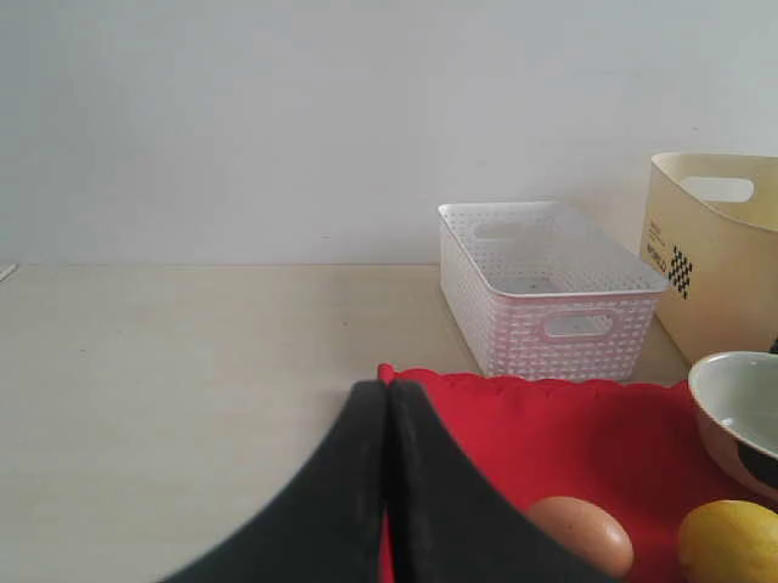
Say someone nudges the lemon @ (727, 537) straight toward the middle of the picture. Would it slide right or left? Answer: left
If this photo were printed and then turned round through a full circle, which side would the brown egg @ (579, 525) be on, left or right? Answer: right
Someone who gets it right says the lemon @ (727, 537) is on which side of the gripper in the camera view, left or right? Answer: right
